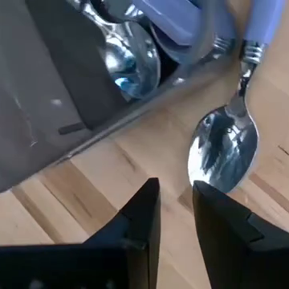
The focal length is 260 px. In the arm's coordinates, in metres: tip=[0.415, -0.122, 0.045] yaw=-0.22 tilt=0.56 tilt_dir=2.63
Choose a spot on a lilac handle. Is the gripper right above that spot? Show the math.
Lilac handle: at (264, 19)
Going straight down, the gripper lands at: (210, 168)
Gap right in the picture ≈ 0.021 m
Gap up in the picture ≈ 0.071 m
Picture right, in the arm's axes = (cos(yaw), sin(yaw)) = (cos(-0.22), sin(-0.22)) = (0.976, -0.218)
Picture up, in the arm's axes = (-sin(yaw), cos(yaw)) = (0.218, 0.976)
Move = gap right · picture right + gap up · picture up = 0.021 · (0.976, -0.218) + 0.071 · (0.218, 0.976) = (0.036, 0.065) m
New position = tip + move = (0.415, -0.122) + (0.036, 0.065) = (0.451, -0.057) m
Length of the move = √(0.036² + 0.065²) = 0.074 m
Lined up (within 0.02 m)? 0.074 ≥ 0.02, so no
